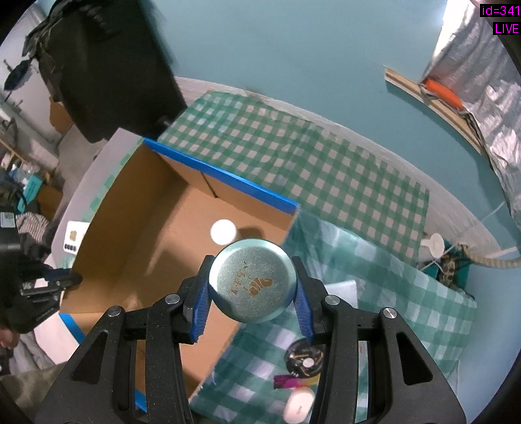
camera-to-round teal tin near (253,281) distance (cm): 9.9
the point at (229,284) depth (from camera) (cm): 9.9
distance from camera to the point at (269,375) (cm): 21.8
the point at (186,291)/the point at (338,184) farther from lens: point at (338,184)
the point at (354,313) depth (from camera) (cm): 6.6
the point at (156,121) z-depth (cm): 100.4
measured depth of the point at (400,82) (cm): 34.9
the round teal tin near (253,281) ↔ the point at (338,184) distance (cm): 65.3
